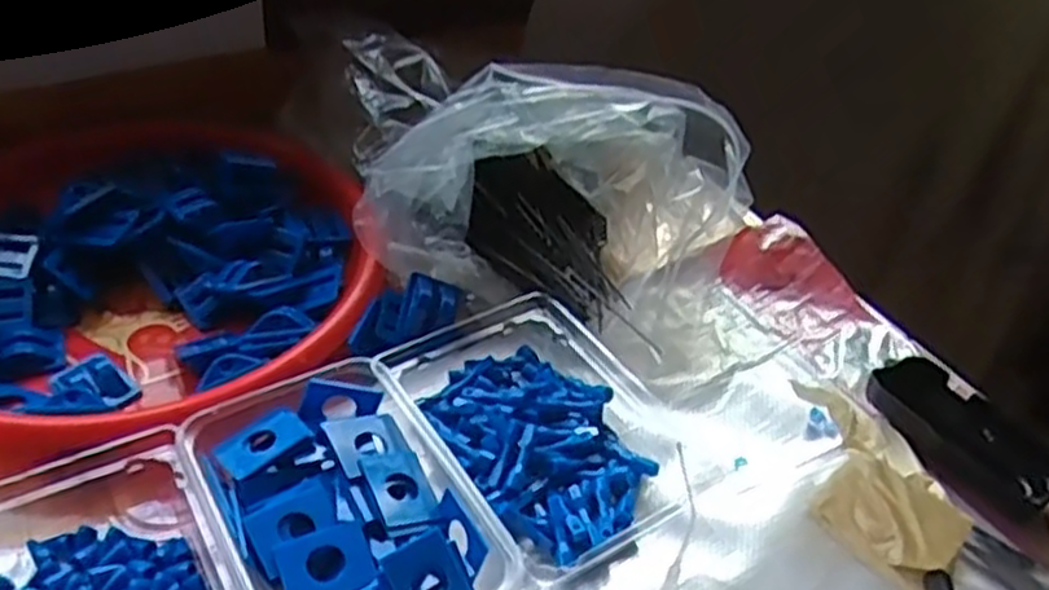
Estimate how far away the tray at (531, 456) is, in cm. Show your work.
Edges: (497, 307), (650, 589)
Physical size ~ 17.7 cm
Size in the image = sqrt((650 - 497)**2 + (589 - 307)**2) = 321 px
Focal length ~ 910 px
Distance = focal length * physical size / size in the image = 910 * 17.7 / 321 = 50.2 cm
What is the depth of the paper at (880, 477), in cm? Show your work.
Edges: (791, 380), (960, 549)
Physical size ~ 12.2 cm
Size in the image = sqrt((960 - 791)**2 + (549 - 380)**2) = 239 px
Distance = focal length * physical size / size in the image = 910 * 12.2 / 239 = 46.5 cm
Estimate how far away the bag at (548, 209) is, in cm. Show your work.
Edges: (348, 78), (750, 194)
Physical size ~ 26.9 cm
Size in the image = sqrt((750 - 348)**2 + (194 - 78)**2) = 418 px
Distance = focal length * physical size / size in the image = 910 * 26.9 / 418 = 58.6 cm
